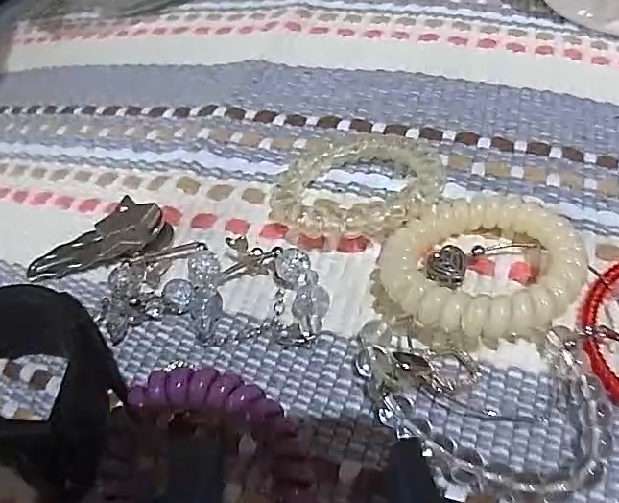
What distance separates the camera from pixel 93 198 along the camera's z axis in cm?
21.2

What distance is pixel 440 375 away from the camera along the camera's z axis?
14.5 cm

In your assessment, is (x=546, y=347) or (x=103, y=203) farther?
(x=103, y=203)

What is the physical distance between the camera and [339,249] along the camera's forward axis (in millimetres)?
177

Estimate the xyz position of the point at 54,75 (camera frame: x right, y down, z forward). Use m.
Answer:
(-0.135, -0.096, 0.286)

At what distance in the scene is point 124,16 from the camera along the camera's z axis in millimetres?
318

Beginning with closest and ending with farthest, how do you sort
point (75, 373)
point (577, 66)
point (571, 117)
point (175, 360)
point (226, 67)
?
1. point (75, 373)
2. point (175, 360)
3. point (571, 117)
4. point (577, 66)
5. point (226, 67)

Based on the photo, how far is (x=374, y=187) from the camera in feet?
0.629

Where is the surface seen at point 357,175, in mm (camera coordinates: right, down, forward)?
(16, -26, 197)

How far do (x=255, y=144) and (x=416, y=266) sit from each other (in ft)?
0.281

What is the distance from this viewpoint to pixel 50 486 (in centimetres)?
11.9

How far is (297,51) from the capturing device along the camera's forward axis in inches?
10.03

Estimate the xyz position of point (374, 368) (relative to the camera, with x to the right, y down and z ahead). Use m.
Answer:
(0.017, 0.030, 0.149)

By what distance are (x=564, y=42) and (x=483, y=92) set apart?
5.8 centimetres

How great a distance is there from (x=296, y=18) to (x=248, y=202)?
0.411 feet

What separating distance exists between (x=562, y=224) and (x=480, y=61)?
0.105m

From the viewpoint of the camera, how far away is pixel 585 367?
139 mm

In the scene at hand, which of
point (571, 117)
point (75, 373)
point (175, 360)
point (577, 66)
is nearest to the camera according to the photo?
point (75, 373)

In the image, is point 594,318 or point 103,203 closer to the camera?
point 594,318

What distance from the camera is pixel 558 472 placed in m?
0.123

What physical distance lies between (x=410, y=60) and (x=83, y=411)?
0.187m

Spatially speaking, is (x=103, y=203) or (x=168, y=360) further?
(x=103, y=203)
